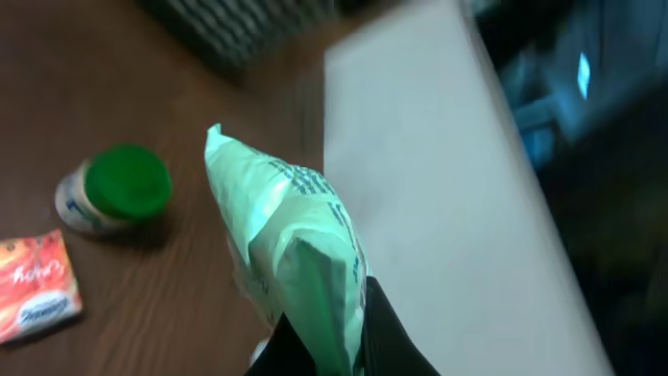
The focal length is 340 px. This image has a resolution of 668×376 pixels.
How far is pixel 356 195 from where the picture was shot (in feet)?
2.255

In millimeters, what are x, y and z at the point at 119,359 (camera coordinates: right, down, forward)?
(-202, 166, 320)

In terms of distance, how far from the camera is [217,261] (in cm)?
44.9

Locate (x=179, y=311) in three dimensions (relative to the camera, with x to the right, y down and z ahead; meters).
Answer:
(-0.173, 0.143, 0.384)

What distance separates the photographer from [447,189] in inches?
23.02

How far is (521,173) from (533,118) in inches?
5.92

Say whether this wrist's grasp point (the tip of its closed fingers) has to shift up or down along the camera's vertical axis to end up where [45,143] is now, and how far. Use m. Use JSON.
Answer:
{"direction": "up", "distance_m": 0.076}

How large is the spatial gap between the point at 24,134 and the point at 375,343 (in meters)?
0.393

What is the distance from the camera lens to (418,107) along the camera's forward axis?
71.4 centimetres

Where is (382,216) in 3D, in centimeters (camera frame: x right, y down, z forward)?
(9.6, 5.6, 62.8)

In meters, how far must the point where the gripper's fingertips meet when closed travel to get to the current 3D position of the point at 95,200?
0.270

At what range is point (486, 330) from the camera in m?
0.453

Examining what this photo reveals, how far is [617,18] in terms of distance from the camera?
613 mm

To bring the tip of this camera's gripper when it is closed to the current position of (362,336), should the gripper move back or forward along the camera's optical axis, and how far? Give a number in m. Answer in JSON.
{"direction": "back", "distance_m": 0.028}

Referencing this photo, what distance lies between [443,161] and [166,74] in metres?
0.471

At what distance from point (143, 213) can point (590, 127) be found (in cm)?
67.2

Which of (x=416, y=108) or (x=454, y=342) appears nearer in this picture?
(x=454, y=342)

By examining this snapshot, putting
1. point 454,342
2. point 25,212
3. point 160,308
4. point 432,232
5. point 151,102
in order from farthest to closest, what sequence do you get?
point 432,232, point 454,342, point 151,102, point 160,308, point 25,212

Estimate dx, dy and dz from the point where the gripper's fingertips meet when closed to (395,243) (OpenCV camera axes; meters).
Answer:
(0.111, 0.064, 0.493)

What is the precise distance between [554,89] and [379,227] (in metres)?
0.418

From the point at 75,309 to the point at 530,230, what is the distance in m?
0.547

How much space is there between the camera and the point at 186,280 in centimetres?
40.4

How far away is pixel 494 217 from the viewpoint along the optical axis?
1.715ft

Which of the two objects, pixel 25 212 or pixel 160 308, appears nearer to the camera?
pixel 25 212

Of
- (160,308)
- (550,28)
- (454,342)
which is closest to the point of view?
(160,308)

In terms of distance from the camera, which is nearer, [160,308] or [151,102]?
[160,308]

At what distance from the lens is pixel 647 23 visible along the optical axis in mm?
581
